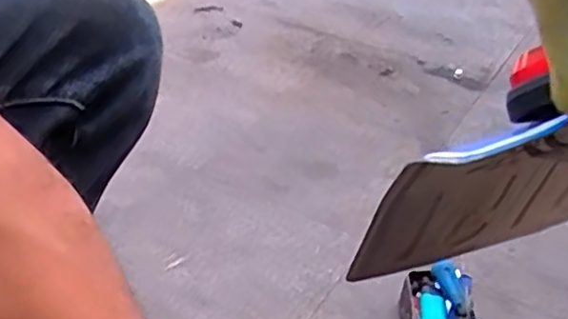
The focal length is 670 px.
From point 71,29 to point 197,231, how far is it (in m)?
0.550

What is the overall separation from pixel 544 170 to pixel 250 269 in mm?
624

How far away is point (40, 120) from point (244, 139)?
73.8 centimetres

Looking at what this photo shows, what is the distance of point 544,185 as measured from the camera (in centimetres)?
30.9

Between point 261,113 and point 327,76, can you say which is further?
point 327,76

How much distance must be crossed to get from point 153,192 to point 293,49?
0.576 meters

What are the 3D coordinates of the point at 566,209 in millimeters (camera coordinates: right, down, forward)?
(144, 26, 342)

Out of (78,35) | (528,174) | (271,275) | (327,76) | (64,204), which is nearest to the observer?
(528,174)

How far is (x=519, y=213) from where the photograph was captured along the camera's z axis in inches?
12.66

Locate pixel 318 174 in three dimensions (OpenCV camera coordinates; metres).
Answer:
(0.055, 0.026, 1.072)

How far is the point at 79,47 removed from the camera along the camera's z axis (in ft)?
1.395

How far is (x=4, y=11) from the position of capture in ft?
1.333

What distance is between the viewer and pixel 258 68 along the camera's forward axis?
4.429 feet

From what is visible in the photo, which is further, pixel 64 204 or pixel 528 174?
pixel 64 204

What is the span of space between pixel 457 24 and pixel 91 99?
4.220 ft

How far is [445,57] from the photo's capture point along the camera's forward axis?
1.494 meters

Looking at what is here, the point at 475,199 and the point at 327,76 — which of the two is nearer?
the point at 475,199

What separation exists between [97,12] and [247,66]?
941 mm

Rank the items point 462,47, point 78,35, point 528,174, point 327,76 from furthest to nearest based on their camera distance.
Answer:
point 462,47
point 327,76
point 78,35
point 528,174

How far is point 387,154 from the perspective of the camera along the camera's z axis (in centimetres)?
113.3

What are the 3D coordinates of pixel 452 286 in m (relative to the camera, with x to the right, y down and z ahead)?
(0.196, 0.148, 0.774)

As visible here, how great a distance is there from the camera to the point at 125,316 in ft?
1.131

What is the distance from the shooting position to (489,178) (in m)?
0.276
